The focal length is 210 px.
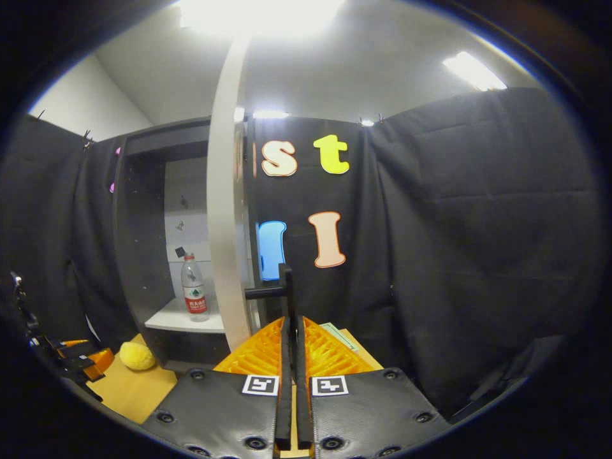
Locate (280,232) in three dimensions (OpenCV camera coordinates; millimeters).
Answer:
(-108, 14, 872)

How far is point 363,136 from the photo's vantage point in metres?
1.045

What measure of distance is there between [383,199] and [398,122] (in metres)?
0.494

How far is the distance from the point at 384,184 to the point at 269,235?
0.621m

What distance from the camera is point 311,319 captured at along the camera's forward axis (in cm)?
89.3

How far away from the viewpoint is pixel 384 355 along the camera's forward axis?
0.810 meters

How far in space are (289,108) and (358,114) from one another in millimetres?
419

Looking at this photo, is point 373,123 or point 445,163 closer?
point 445,163

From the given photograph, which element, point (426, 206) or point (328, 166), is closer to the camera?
point (426, 206)

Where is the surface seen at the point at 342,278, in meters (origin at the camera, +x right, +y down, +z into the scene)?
(0.179, 0.269, 0.947)

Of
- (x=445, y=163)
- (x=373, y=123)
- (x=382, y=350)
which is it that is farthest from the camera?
(x=373, y=123)

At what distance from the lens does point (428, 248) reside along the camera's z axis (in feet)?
2.480

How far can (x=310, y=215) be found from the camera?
0.930 metres

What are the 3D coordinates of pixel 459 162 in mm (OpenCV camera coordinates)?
(651, -323, 633)

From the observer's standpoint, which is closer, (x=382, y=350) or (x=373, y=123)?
(x=382, y=350)

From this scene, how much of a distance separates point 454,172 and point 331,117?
0.809 m

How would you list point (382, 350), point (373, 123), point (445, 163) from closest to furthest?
point (445, 163) < point (382, 350) < point (373, 123)

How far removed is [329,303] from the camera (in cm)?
92.5

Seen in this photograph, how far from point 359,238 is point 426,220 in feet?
1.104

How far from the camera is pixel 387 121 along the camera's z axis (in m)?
0.913

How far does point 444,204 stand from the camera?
0.708 meters

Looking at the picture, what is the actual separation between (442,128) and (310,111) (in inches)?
29.70

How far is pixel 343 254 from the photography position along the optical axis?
0.950 metres
